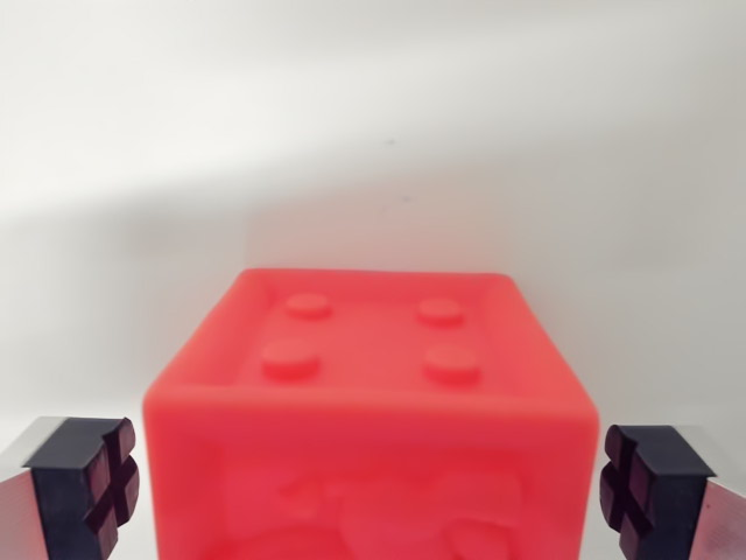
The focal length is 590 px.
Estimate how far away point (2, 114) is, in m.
0.111
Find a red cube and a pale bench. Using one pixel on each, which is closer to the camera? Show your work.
Red cube: pixel (371, 420), depth ≈ 7.3 cm
Pale bench: pixel (373, 141), depth ≈ 11.2 cm
Comparison: 7.3 < 11.2
Answer: red cube
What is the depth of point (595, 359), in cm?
12.4
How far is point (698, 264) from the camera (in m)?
0.118
